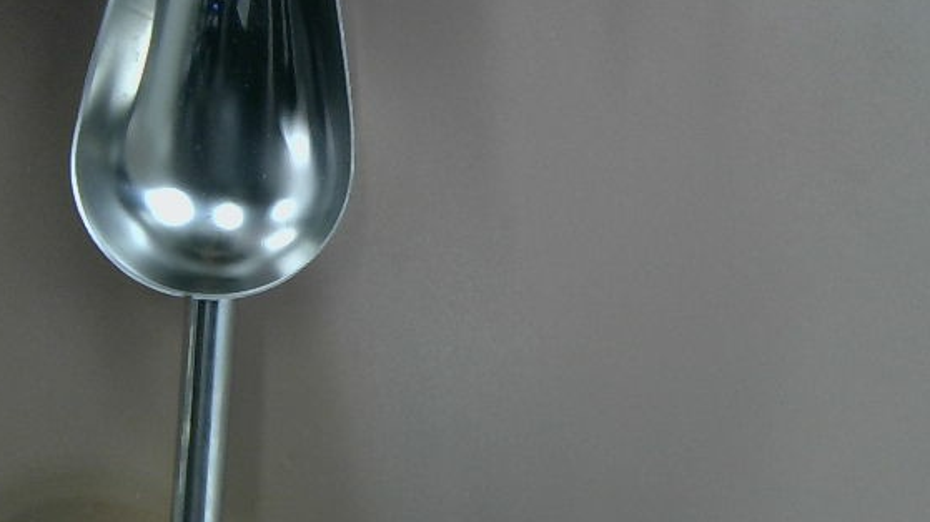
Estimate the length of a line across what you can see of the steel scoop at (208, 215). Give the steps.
Actual size ≈ 8.9 cm
Opposite edges: (72, 186), (326, 241)
Apparent size = √((326 - 72)² + (241 - 186)²) = 260 px
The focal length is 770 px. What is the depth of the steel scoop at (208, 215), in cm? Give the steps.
Depth = focal length · actual size / apparent size = 770 · 8.9 / 260 = 26.4 cm
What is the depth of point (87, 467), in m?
0.339
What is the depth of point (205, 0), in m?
0.280
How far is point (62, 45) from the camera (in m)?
0.299
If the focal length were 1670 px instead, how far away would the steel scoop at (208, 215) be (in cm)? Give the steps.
Depth = focal length · actual size / apparent size = 1670 · 8.9 / 260 = 57.2 cm
